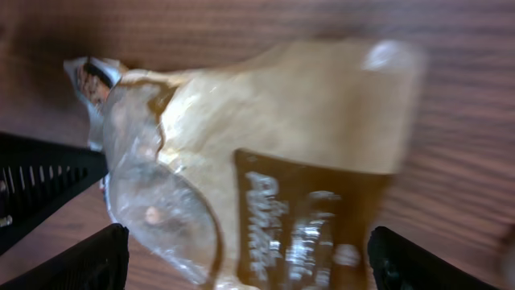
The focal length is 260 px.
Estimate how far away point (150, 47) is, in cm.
17.9
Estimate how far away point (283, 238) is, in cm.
17.7
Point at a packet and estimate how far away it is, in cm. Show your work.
Position in the image: (254, 146)
Endpoints: (109, 166), (400, 163)
Size in pixels = sqrt((400 - 109)**2 + (166 - 163)**2) = 291 px
Real size ~ 19.3 cm
Distance = focal length * real size / size in pixels = 260 * 19.3 / 291 = 17.2 cm
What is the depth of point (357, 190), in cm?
16.3
